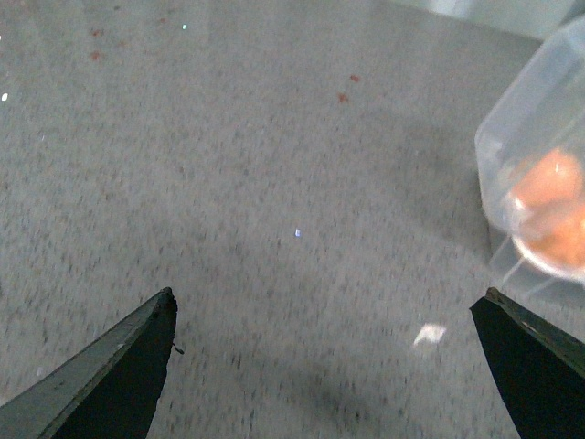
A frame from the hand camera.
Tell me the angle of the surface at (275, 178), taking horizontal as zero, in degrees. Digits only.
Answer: 0
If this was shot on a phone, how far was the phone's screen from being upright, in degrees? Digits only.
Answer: 48
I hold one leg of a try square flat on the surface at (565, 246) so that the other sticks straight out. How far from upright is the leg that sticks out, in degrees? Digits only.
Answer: 66
